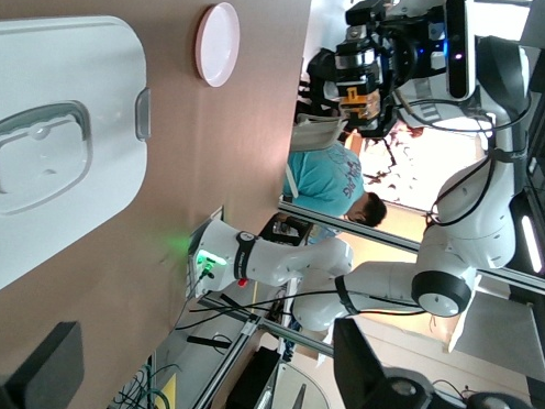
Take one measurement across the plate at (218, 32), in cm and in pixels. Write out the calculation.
Physical span ≈ 17.6 cm
Edge pixels: (217, 4), (217, 86)
Span in pixels = 86 − 4 = 82 px
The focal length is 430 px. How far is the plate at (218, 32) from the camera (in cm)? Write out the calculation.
Distance = focal length × physical span / span in pixels = 430 × 17.6 / 82 = 92.3 cm
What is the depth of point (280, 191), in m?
1.701
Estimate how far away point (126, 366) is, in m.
0.942
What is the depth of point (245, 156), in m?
1.267
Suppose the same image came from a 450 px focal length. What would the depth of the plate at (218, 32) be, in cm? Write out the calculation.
Distance = focal length × physical span / span in pixels = 450 × 17.6 / 82 = 96.6 cm
